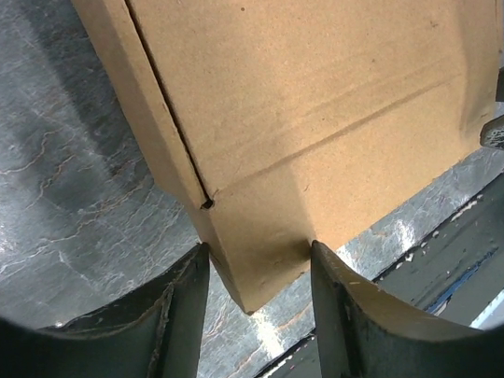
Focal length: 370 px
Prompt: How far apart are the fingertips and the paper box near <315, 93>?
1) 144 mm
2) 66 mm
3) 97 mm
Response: 2

